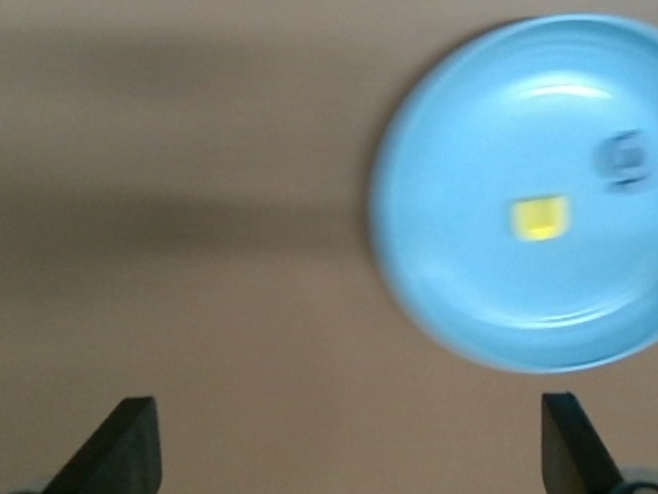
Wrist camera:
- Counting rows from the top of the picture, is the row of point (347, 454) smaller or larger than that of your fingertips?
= larger
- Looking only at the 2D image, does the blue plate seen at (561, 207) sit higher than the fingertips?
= yes
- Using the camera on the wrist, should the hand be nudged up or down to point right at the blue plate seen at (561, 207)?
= up
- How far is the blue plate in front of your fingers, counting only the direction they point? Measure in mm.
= 193
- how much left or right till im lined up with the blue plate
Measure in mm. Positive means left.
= -104
